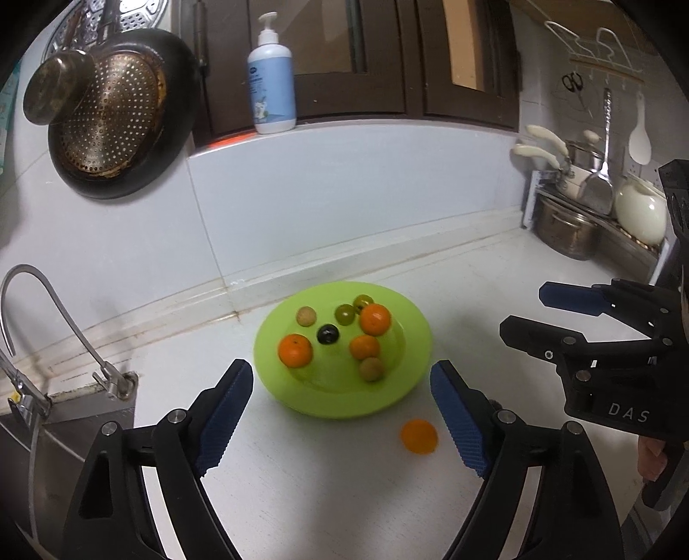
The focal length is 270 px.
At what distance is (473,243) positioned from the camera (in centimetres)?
51.8

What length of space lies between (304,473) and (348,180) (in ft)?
1.22

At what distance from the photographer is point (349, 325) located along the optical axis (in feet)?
1.15

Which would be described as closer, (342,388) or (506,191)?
(342,388)

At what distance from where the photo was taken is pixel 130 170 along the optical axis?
0.20m

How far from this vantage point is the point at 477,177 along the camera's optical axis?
1.487ft

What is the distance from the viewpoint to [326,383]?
0.924 ft

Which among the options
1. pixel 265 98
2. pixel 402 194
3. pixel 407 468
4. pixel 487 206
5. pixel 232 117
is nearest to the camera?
pixel 407 468

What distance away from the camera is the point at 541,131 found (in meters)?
0.36

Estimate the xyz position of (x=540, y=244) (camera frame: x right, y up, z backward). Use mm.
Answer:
(487, 114, -506)

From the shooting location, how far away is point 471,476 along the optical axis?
0.18 meters

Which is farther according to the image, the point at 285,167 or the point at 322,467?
the point at 285,167

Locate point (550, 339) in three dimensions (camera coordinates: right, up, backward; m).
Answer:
(0.100, -0.023, -0.096)

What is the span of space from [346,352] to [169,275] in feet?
0.90

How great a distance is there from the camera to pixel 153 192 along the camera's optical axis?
0.26 meters

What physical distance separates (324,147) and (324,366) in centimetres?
28.4

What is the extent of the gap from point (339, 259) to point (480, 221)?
33.6 centimetres
